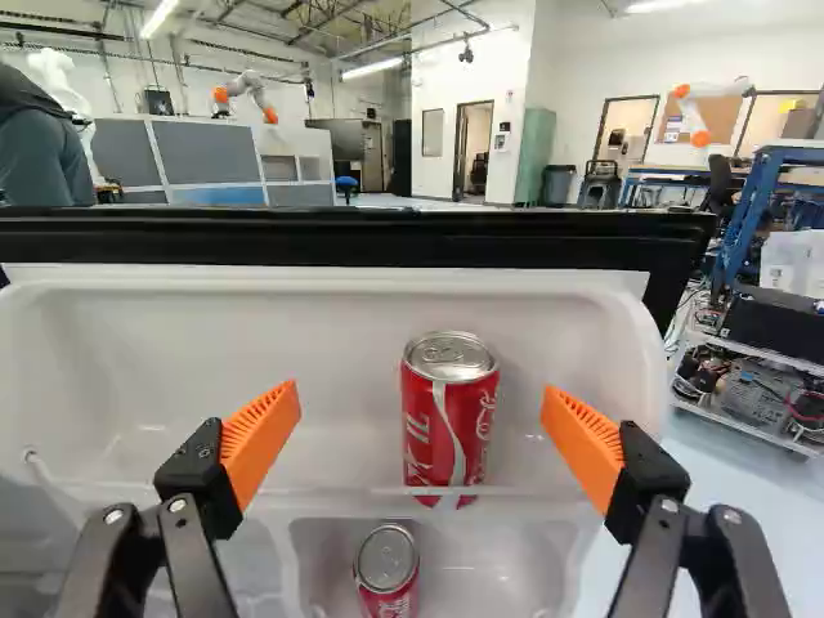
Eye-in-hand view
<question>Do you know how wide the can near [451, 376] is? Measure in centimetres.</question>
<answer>5 cm</answer>
